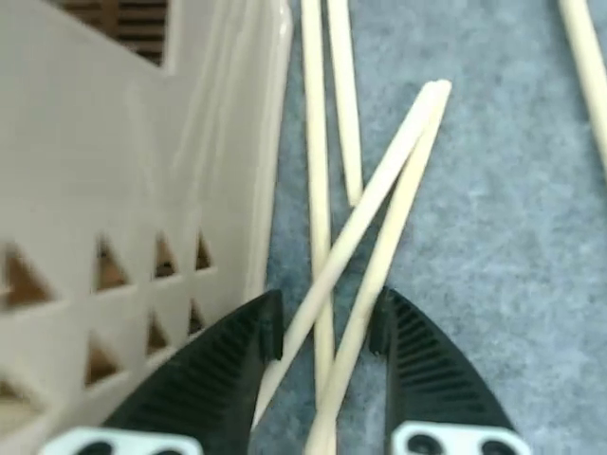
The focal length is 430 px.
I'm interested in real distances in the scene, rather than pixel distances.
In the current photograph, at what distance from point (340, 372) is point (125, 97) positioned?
0.100m

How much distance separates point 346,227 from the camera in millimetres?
139

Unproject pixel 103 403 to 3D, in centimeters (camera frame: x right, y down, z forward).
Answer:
(-4.5, 3.7, 9.2)

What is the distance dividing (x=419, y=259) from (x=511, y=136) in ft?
0.157

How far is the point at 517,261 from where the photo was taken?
13.2 centimetres

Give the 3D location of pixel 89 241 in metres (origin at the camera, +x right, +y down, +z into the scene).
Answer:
(-0.044, 0.003, 0.083)

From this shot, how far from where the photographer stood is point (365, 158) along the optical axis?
0.146 m

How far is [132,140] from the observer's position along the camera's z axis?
0.092 meters

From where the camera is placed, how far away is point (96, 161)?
0.271 feet

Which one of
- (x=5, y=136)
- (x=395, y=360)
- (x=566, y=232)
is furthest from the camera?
(x=566, y=232)

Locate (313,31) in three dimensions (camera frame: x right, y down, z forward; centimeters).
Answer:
(0.0, -6.8, 14.8)

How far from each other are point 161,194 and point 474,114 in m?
0.099

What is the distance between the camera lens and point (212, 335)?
10.7cm

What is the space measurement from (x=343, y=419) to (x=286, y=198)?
3.08 inches

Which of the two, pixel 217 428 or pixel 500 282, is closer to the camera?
pixel 217 428

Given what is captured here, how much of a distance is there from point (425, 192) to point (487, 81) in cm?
4.0

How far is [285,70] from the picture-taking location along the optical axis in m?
0.155

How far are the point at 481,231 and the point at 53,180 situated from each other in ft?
0.379

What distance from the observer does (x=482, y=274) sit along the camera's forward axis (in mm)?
135

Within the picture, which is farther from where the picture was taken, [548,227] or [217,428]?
[548,227]

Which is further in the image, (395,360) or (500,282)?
(500,282)

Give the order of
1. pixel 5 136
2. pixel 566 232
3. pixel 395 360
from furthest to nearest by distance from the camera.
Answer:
pixel 566 232, pixel 395 360, pixel 5 136

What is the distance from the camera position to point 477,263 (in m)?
0.135
